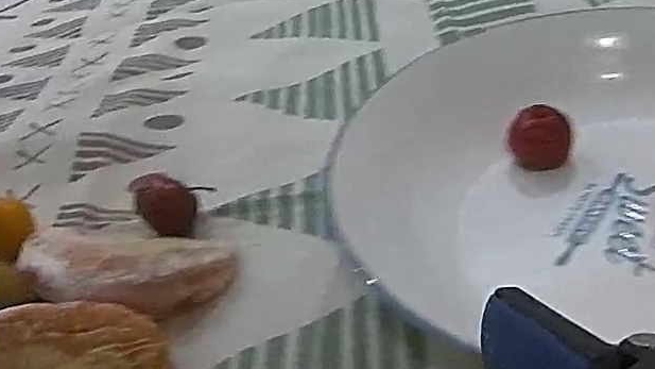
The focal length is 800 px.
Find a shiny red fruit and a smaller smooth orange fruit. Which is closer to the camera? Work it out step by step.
Shiny red fruit: pixel (537, 136), depth ~ 27.1 cm
Smaller smooth orange fruit: pixel (6, 223), depth ~ 30.2 cm
Comparison: 27.1 < 30.2
Answer: shiny red fruit
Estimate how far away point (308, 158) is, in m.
0.323
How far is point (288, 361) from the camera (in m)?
0.228
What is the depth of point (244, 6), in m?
0.490
